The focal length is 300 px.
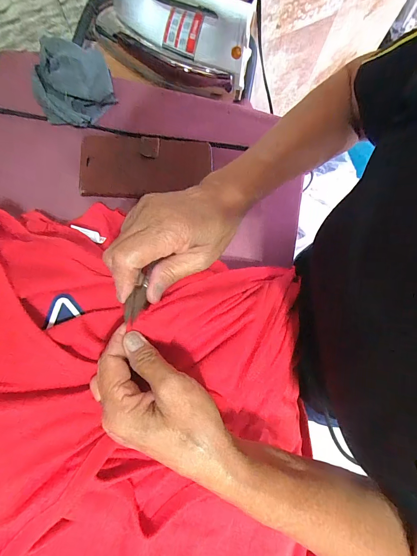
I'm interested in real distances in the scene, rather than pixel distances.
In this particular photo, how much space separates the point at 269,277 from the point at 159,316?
0.167 m

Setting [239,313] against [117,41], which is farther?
[117,41]

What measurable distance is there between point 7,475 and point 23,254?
0.173 m

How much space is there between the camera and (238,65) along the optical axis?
43.6cm

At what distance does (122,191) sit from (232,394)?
286 mm

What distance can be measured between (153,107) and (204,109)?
74 mm

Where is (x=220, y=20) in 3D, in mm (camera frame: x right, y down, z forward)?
(16, -350, 405)

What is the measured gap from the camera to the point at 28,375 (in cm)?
22.9

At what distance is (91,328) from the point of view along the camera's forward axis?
0.252 meters

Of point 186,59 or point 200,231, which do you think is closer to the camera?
point 200,231

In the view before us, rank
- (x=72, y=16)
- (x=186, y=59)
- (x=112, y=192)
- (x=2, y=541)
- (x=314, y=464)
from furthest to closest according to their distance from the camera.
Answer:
(x=72, y=16) > (x=186, y=59) > (x=112, y=192) > (x=314, y=464) > (x=2, y=541)

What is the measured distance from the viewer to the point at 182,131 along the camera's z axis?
0.430 meters

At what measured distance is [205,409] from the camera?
0.201 m

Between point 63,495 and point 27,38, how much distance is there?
0.652 metres

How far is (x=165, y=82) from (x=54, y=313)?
40.4 centimetres

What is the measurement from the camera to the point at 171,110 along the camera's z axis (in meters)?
0.435

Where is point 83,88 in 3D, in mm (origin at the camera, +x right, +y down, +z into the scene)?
(-158, -240, 376)

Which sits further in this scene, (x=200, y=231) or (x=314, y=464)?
(x=314, y=464)

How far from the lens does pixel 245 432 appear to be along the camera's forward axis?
29.7 centimetres

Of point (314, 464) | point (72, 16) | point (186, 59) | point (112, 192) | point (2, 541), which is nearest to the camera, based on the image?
point (2, 541)

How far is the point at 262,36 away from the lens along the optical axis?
1.756 ft

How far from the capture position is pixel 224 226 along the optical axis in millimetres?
246

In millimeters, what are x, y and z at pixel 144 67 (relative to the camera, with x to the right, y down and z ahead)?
(-99, -324, 460)
